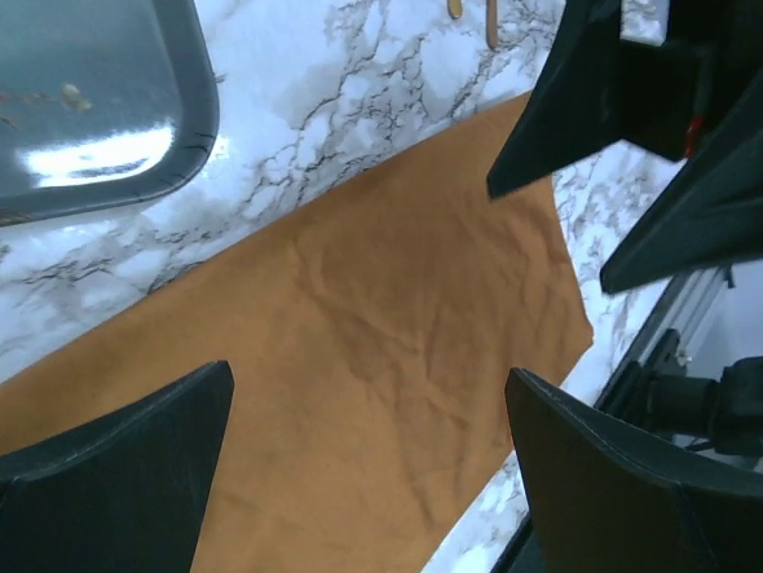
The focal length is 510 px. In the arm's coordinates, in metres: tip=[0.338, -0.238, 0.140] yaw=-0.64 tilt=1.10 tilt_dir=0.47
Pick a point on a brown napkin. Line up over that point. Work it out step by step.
Brown napkin: pixel (371, 320)
Going straight down, the gripper lands at: (208, 365)
Gap right in the picture ≈ 0.099 m
Gap up in the picture ≈ 0.024 m
Picture right, in the arm's axes = (cos(yaw), sin(yaw)) = (cos(-0.64), sin(-0.64)) = (0.802, -0.597)
Picture up, in the arm's axes = (-sin(yaw), cos(yaw)) = (0.597, 0.802)
Move = gap right · picture right + gap up · picture up = 0.099 · (0.802, -0.597) + 0.024 · (0.597, 0.802) = (0.094, -0.040) m
Target = tip + move = (0.338, -0.238) + (0.094, -0.040) = (0.432, -0.278) m
Length of the move = √(0.094² + (-0.040)²) = 0.102 m
Lined up already (within 0.02 m)? 0.102 ≥ 0.02, so no
